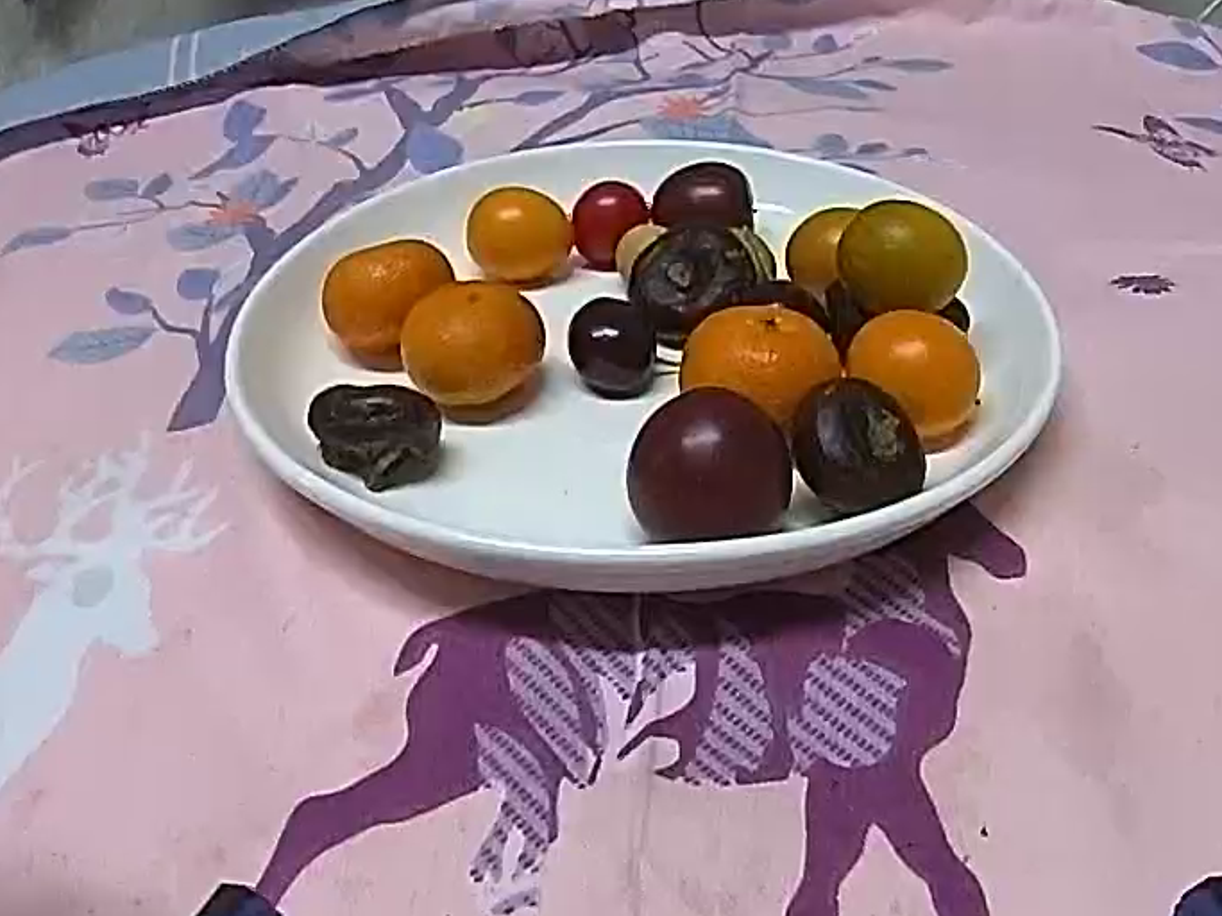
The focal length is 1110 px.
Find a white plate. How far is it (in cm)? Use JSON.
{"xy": [521, 500], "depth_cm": 29.6}
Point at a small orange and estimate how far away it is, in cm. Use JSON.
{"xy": [908, 353], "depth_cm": 30.0}
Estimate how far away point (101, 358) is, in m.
0.365
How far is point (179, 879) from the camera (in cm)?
21.2
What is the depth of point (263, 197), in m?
0.464
